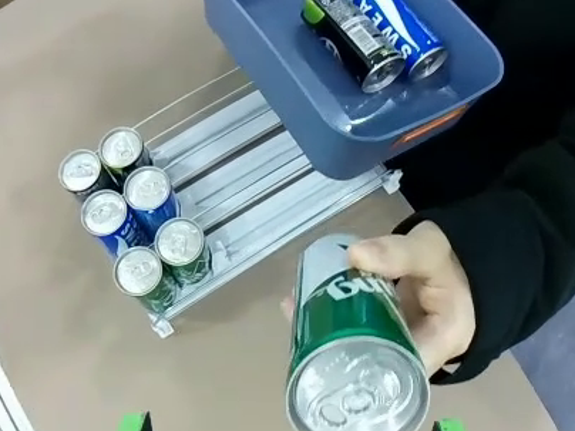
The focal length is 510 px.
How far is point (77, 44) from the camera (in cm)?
72.6
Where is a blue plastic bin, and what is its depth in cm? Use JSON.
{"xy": [293, 88], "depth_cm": 41.2}
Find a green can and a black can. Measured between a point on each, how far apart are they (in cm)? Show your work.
Green can: pixel (138, 273), depth ≈ 51.6 cm
Black can: pixel (342, 24), depth ≈ 44.3 cm
Gap across the image ≈ 31.3 cm
Depth gap = 51.6 - 44.3 = 7.3 cm
Total distance = √(gap across the image² + depth gap²) = √(31.3² + 7.3²) = 32.1 cm
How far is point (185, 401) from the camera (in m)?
0.63
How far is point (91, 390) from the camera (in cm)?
62.8
